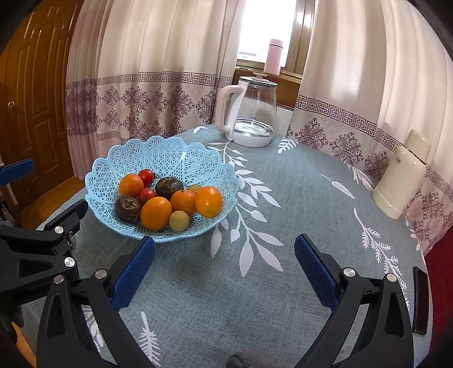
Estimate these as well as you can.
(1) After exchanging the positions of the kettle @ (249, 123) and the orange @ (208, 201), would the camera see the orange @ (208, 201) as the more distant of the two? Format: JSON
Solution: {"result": "yes"}
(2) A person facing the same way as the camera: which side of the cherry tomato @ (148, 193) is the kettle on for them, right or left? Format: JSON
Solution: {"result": "right"}
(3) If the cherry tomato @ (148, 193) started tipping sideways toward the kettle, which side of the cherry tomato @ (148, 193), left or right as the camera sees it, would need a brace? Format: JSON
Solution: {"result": "right"}
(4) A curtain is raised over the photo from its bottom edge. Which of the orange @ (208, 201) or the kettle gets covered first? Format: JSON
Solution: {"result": "the orange"}
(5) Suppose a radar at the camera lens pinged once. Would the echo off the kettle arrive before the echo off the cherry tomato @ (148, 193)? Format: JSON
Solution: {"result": "no"}
